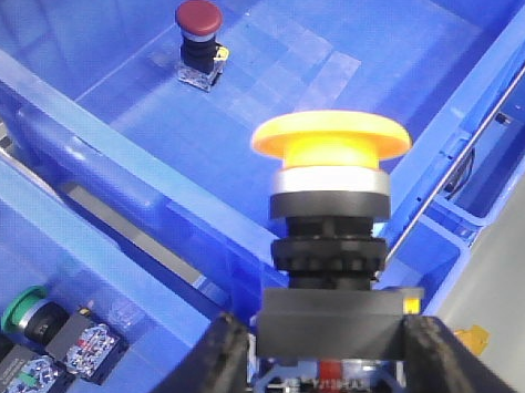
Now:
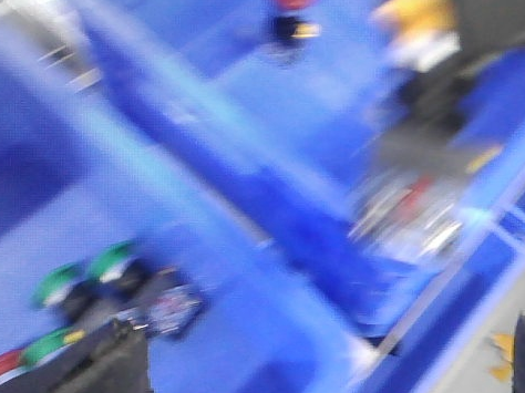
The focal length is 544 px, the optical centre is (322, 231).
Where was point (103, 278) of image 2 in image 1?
[16, 325]
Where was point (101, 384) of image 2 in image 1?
on the gripper
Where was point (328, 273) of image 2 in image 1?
[249, 300]
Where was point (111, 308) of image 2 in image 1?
[24, 357]
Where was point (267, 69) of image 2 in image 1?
[185, 93]
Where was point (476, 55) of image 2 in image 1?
moved
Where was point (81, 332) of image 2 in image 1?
out of view
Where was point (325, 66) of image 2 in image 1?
[244, 87]
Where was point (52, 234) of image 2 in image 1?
out of view
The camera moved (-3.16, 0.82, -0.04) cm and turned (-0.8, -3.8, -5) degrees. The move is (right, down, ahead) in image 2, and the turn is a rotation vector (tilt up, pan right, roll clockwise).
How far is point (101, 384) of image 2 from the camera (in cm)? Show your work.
Match in image 1: it moves with the camera, so can't triangulate
Depth ≈ 9.6 cm
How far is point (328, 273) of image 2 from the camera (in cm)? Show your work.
Match in image 1: (249, 300)
Lens distortion: small
With the camera's turn undone = (249, 300) rotated by (0.8, 3.8, 5) degrees = (280, 287)
Shift in x = 280 − 328 = -48 px
Pixels from centre = 280 − 322 = -42 px
Depth = (focal length × move right − pixels from centre × move ahead) / shift = (544 × (-3.16) − (-42) × (-0.04)) / (-48) = (-1719.04 − 1.68) / (-48) = -1720.72 / (-48) = 35.8 cm
